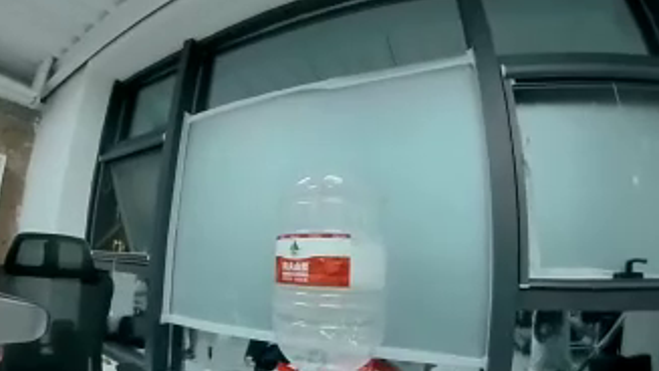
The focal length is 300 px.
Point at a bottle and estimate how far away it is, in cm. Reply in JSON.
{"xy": [327, 291], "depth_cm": 55.1}
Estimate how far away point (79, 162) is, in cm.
192.7
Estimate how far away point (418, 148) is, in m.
1.128
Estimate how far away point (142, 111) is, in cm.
209.3
